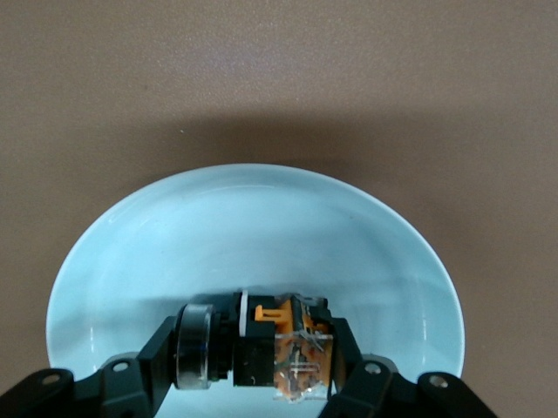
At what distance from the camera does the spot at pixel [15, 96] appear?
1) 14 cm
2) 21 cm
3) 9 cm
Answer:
1
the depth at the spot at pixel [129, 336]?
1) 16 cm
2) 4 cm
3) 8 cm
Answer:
1
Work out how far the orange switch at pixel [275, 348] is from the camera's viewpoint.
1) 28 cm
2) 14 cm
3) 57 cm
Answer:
2
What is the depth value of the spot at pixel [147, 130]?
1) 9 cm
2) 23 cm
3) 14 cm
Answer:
3
